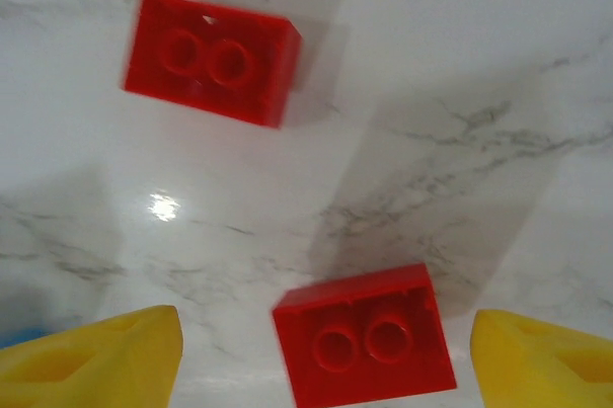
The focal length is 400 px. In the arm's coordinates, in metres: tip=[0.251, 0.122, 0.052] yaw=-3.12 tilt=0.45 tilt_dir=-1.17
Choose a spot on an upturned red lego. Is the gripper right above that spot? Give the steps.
Upturned red lego: at (365, 334)
Where the gripper would land: (341, 295)
Offset right in the picture ~ 0.007 m
Offset up in the picture ~ -0.011 m
Picture right, in the arm's axes = (cos(yaw), sin(yaw)) = (cos(-3.12), sin(-3.12)) = (-1.000, -0.022)
Picture up, in the arm's axes = (-sin(yaw), cos(yaw)) = (0.022, -1.000)
Move = offset right * picture right + offset up * picture up = 0.007 * (-1.000, -0.022) + (-0.011) * (0.022, -1.000) = (-0.007, 0.011) m
New position = tip + move = (0.251, 0.122) + (-0.007, 0.011) = (0.244, 0.133) m
Distance to move = sqrt((-0.007)**2 + 0.011**2) = 0.013 m
Lined up (within 0.02 m)? 0.013 < 0.02, so yes
